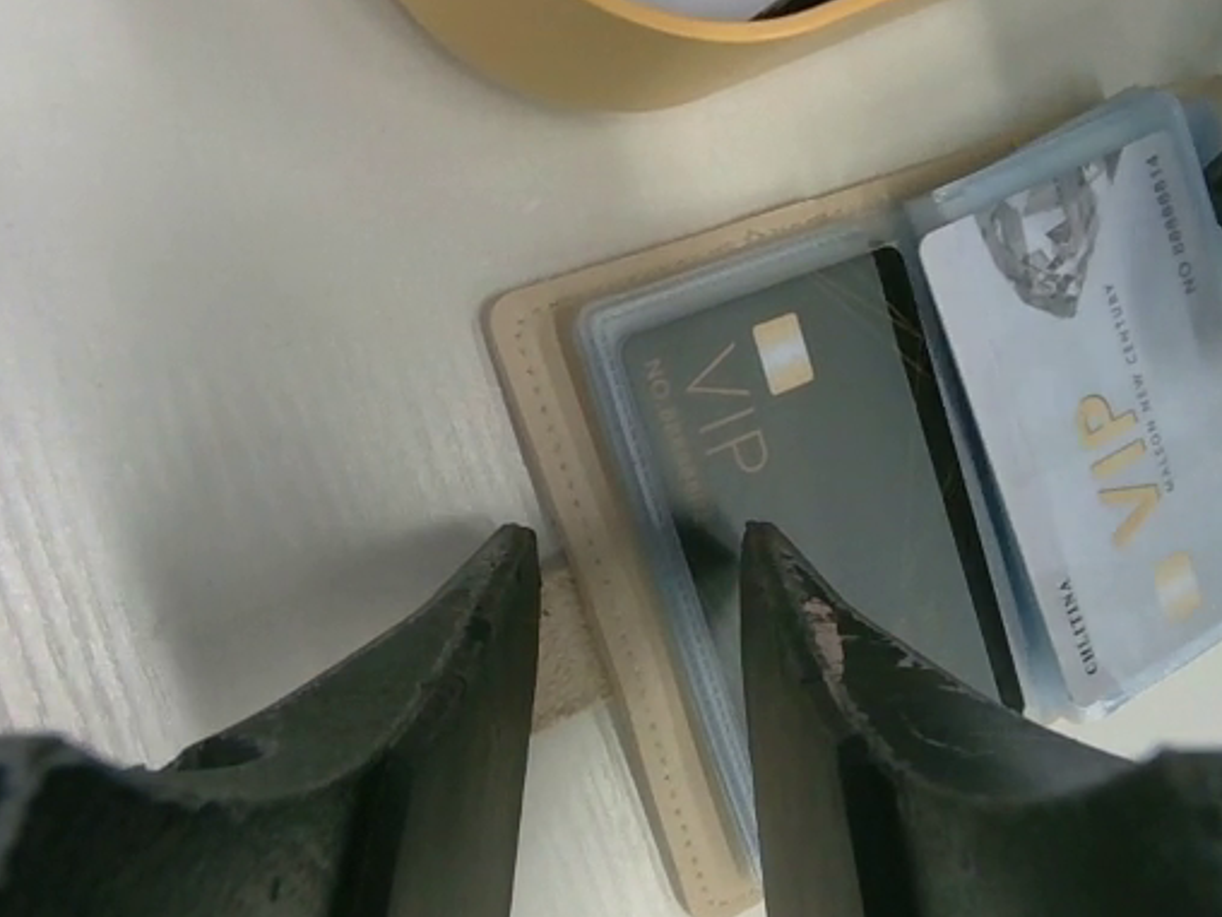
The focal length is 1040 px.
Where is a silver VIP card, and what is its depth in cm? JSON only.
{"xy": [1098, 294], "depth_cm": 17.7}
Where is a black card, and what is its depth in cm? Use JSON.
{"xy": [795, 410], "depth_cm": 16.2}
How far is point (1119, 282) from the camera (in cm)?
17.8
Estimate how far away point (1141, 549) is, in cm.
18.3
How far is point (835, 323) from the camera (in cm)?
16.4
